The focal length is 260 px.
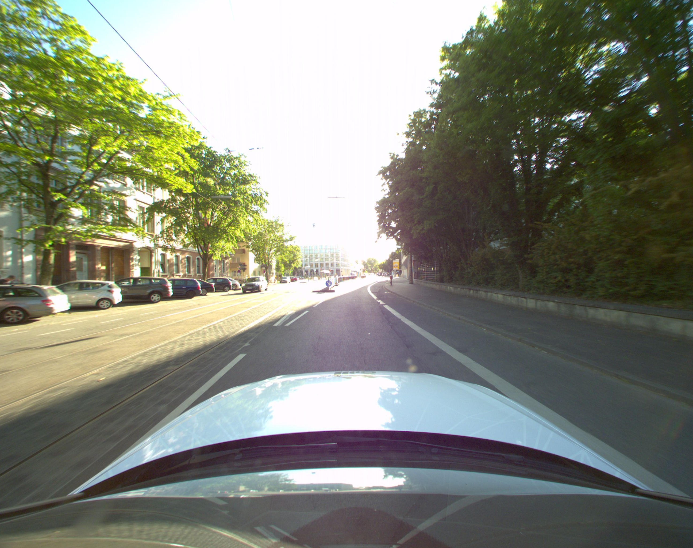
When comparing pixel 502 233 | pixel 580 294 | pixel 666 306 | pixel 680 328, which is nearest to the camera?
pixel 680 328

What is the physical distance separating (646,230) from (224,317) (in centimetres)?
1260

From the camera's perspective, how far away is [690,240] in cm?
521

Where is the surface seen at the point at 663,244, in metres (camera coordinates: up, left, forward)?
(0.61, -6.98, 5.79)

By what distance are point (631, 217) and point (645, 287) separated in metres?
1.96

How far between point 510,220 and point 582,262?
12.8 feet

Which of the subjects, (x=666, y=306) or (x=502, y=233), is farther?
(x=502, y=233)

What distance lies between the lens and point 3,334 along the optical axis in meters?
8.51

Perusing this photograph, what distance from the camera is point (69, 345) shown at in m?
6.30

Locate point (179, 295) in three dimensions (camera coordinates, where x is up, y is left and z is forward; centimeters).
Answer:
(-176, 1330, 2007)

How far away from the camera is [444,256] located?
2152cm

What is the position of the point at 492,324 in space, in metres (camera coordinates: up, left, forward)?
(-1.46, -3.99, 7.33)

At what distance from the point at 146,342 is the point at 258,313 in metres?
4.55

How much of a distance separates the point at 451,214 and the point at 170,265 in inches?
1116

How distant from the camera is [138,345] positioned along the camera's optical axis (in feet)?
19.7

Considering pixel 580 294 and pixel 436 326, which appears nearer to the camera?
pixel 436 326

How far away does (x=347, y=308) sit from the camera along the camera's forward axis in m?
11.7

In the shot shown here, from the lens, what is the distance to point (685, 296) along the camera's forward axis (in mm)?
5706

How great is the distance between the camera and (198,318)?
9.84 meters

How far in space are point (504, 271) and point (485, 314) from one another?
15.9 feet

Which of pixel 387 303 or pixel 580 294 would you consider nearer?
pixel 580 294

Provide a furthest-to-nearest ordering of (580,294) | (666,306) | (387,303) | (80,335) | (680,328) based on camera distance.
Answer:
(387,303) > (580,294) > (80,335) > (666,306) > (680,328)

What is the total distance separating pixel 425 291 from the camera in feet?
64.5
